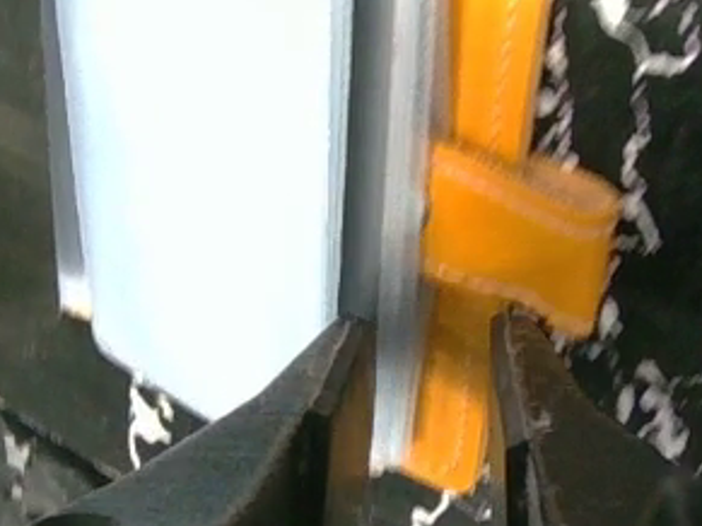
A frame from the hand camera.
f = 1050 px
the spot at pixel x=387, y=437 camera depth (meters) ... 0.166
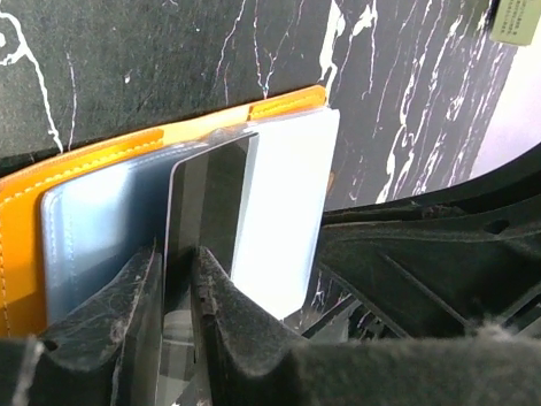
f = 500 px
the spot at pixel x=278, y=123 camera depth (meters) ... 0.173
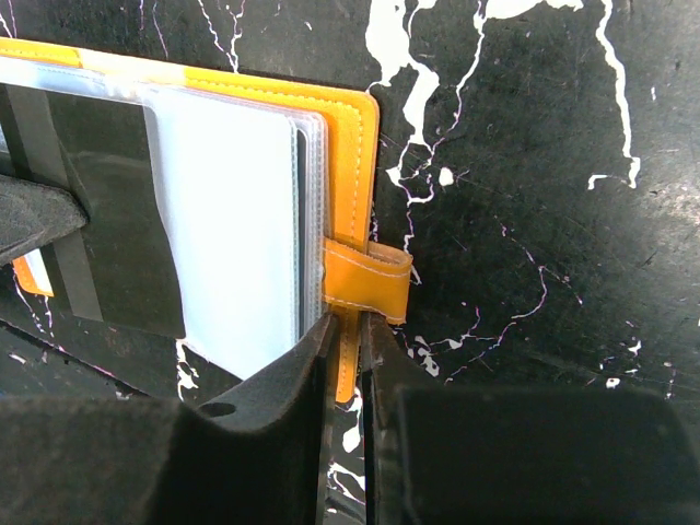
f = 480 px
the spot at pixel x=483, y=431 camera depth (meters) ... 0.032
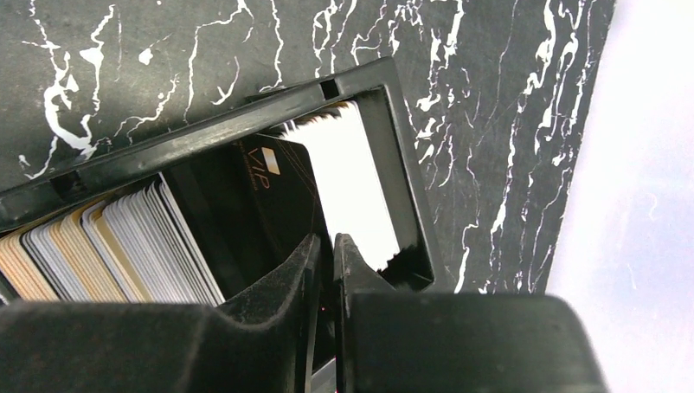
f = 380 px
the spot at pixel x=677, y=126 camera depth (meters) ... 0.365
